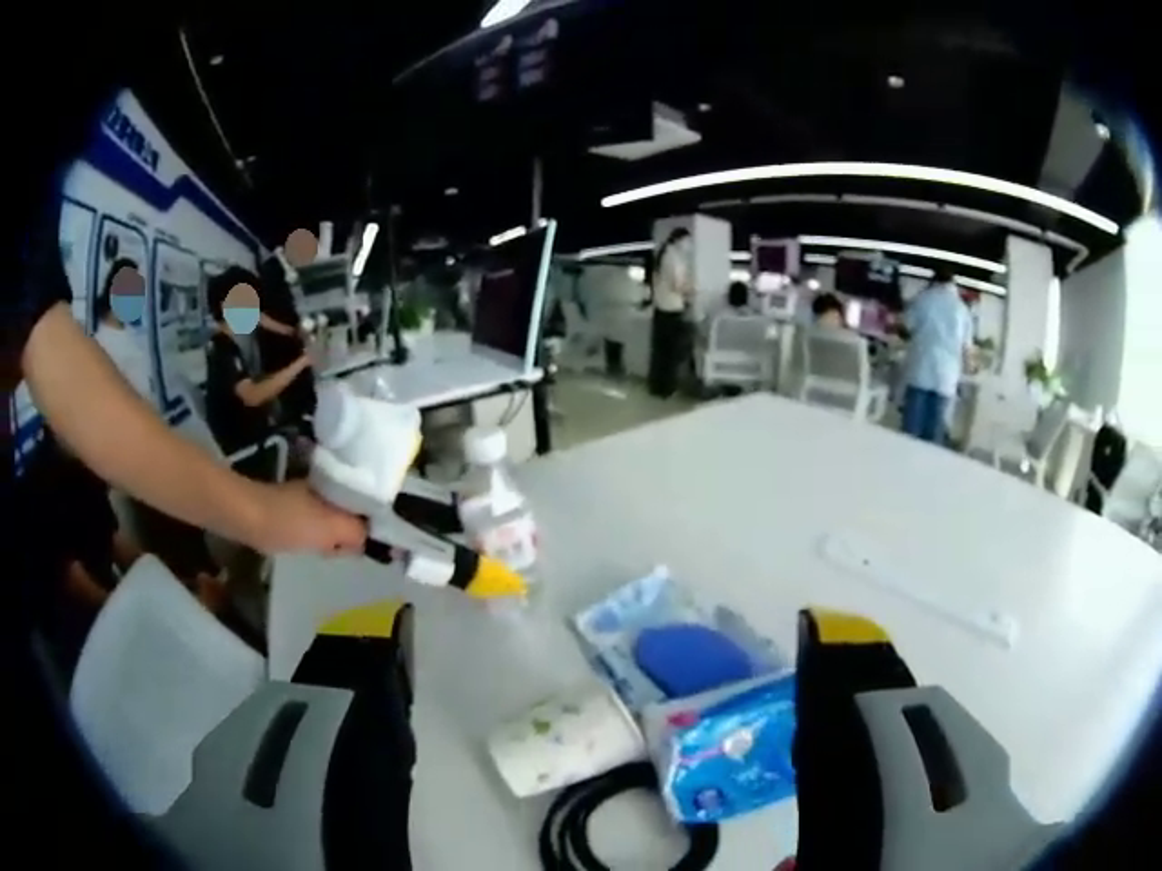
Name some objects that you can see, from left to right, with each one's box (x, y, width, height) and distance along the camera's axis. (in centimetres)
1. white desk: [320, 332, 223, 78], 66.7 cm
2. green potted plant: [396, 299, 38, 42], 256.9 cm
3. clear plastic bottle: [459, 426, 80, 167], 27.8 cm
4. computer monitor: [472, 220, 85, 152], 64.0 cm
5. white paper cup: [488, 684, 158, 114], 16.3 cm
6. blue white plastic packet: [572, 566, 216, 149], 29.8 cm
7. blue oval object: [634, 624, 123, 75], 26.2 cm
8. white chair: [699, 312, 78, 76], 287.9 cm
9. white chair: [793, 327, 97, 96], 203.5 cm

